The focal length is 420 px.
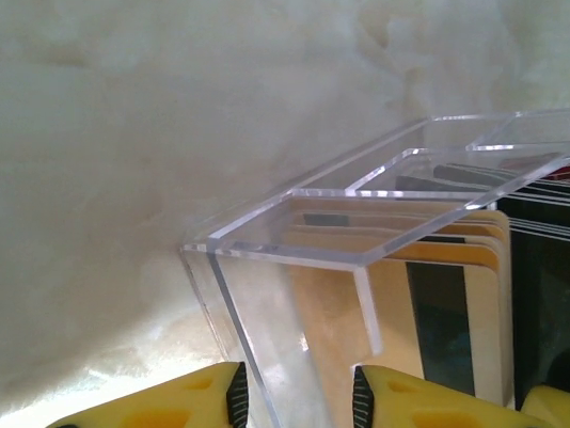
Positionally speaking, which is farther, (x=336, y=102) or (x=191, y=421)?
(x=336, y=102)

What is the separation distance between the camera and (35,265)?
0.089 meters

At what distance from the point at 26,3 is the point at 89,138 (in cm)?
2.6

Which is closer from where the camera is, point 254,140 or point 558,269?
point 558,269

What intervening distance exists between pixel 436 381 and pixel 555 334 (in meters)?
0.030

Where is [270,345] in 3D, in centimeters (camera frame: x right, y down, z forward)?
(-0.4, 4.0, 12.8)

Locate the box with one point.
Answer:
[285, 239]

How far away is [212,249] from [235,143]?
0.091ft

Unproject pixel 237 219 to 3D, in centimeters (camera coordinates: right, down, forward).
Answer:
(-1.3, 0.1, 11.3)

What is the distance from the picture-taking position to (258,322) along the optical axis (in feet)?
0.406

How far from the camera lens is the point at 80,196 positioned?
0.091m

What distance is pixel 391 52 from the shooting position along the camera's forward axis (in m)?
0.132

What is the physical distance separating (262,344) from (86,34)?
0.091 m

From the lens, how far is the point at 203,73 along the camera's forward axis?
0.101 m

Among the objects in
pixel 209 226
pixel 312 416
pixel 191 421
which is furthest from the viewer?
pixel 312 416

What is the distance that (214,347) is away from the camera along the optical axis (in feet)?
0.382

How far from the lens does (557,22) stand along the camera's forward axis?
0.599 feet

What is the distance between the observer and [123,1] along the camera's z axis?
0.089 metres
